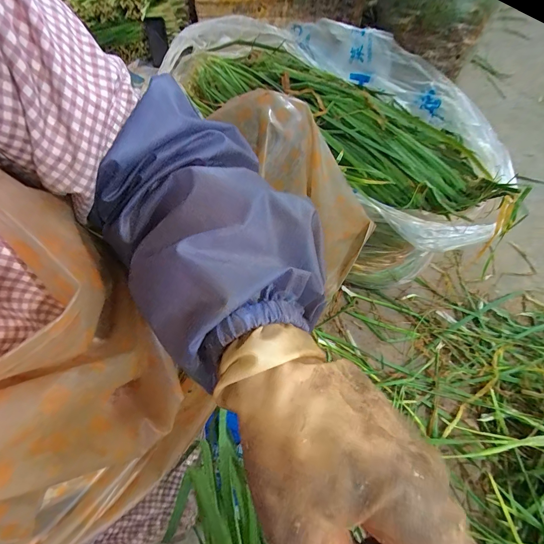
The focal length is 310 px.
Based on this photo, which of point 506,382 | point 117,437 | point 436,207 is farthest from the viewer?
point 506,382

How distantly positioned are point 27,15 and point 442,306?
0.748 meters

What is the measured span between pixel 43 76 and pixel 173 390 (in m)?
0.244

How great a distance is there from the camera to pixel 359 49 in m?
0.504

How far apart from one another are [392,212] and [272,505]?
41.0 centimetres

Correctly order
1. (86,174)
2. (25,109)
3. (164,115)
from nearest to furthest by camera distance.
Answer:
(25,109) < (86,174) < (164,115)

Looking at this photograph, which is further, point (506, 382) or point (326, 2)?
point (326, 2)

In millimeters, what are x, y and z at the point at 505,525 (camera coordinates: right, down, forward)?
(354, 385, 458)

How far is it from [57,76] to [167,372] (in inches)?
9.15

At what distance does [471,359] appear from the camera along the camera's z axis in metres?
0.606

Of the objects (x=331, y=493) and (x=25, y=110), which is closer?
(x=331, y=493)

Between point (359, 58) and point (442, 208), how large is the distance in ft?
1.026

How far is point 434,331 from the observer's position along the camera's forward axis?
645mm

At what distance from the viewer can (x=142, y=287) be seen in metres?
0.188

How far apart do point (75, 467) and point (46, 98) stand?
21.4 centimetres

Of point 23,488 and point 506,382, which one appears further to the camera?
point 506,382

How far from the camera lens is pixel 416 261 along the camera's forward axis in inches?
24.57

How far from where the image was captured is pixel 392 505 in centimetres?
10.5

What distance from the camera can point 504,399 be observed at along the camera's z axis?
563mm

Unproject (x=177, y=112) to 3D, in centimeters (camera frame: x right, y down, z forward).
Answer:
(-6.5, -10.9, 21.2)

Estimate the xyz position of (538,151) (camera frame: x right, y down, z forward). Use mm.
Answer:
(770, -349, 876)

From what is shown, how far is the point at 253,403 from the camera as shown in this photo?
0.133 m

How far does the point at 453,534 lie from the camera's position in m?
0.102
